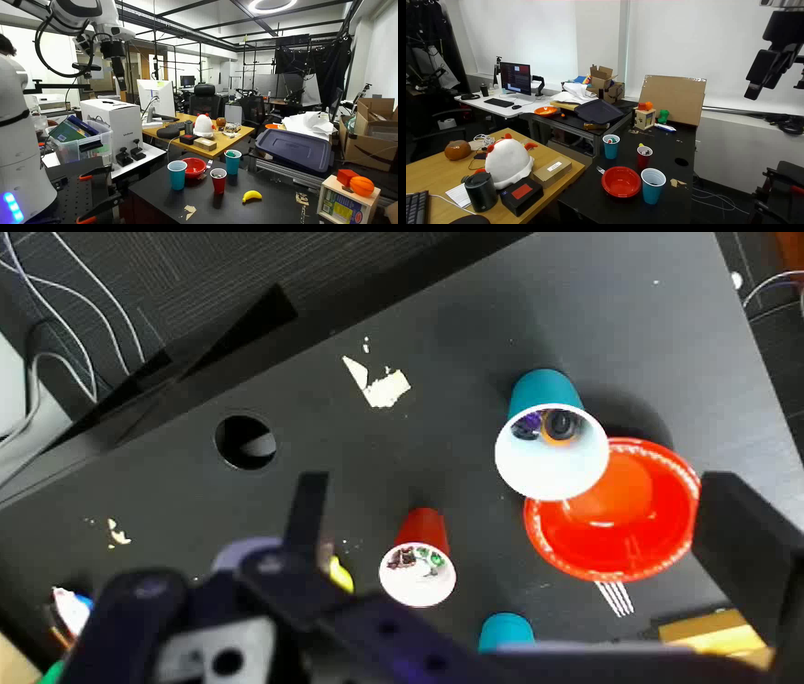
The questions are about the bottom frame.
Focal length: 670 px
If you measured from the camera, would the spot at (756, 293) or the spot at (553, 513) be closer?
Answer:
the spot at (553, 513)
From this vantage point, how far off is the spot at (566, 234)?
Answer:
24.3 inches
What's the camera depth reading for the spot at (120, 316)?
Answer:
60.7 inches
How far back from the lens is the spot at (583, 638)?
Answer:
34.4 inches
